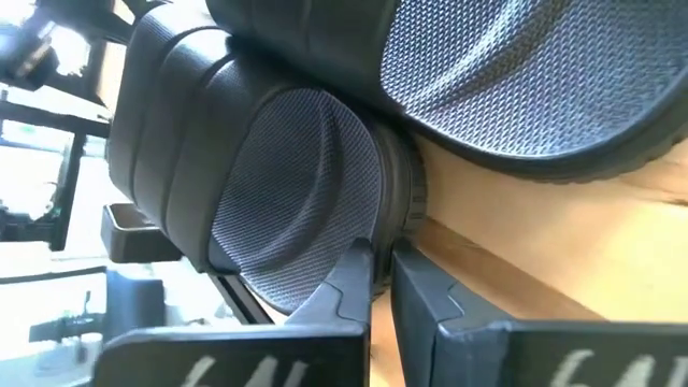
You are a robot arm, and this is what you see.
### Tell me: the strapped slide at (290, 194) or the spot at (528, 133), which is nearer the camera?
the spot at (528, 133)

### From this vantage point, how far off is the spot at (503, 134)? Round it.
10 cm

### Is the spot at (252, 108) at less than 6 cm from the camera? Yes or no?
no

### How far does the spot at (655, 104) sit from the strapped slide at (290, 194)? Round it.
10 cm

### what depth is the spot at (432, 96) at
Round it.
11 cm

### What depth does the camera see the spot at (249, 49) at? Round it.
12 cm

